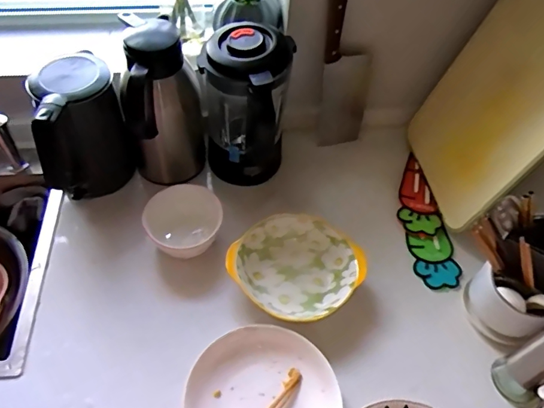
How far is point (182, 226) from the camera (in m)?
0.75
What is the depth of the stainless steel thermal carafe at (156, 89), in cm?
81.6
